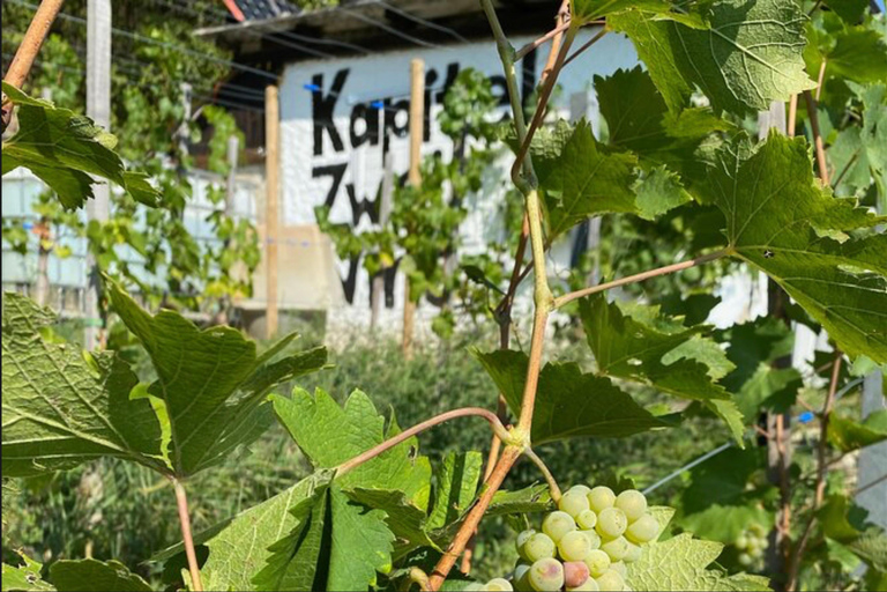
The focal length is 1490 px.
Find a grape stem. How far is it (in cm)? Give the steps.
Pixel: (640, 278)
Edge pixels: (554, 301), (730, 250)
Span in the image = sqrt((730 - 554)^2 + (301 - 250)^2) = 183 px
True span ≈ 9.7 cm
Depth = focal length * true span / span in the image = 1490 * 9.7 / 183 = 79.0 cm
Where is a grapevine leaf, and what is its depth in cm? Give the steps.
Pixel: (209, 380)
Edge pixels: (110, 293), (267, 427)
Span in the image = sqrt((267 - 110)^2 + (427 - 293)^2) = 206 px
True span ≈ 9.3 cm
Depth = focal length * true span / span in the image = 1490 * 9.3 / 206 = 67.3 cm
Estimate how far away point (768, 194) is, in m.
0.843
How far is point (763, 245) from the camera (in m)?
0.848
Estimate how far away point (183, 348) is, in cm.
65.6
